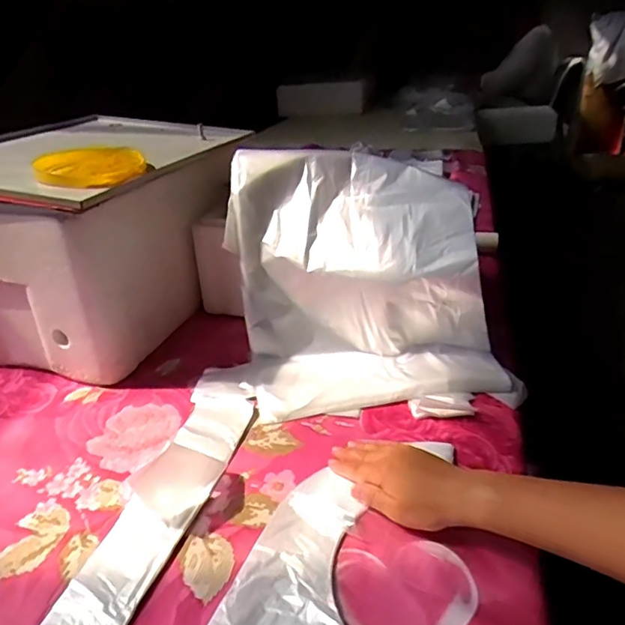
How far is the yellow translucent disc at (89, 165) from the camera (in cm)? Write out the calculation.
Edges: (33, 169), (147, 166)
True size ≈ 14.2 cm
Size in the image = √((147 − 33)² + (169 − 166)²) = 114 px
Focal length ≈ 530 px
Depth = focal length × true size / size in the image = 530 × 14.2 / 114 = 66.0 cm
